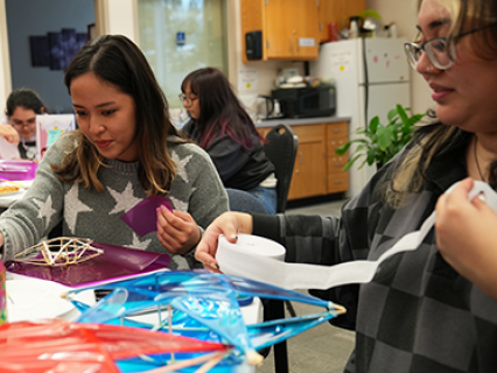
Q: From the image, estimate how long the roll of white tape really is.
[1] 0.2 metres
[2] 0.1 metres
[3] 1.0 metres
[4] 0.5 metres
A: 2
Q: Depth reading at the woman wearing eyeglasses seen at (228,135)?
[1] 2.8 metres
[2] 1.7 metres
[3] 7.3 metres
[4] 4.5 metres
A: 1
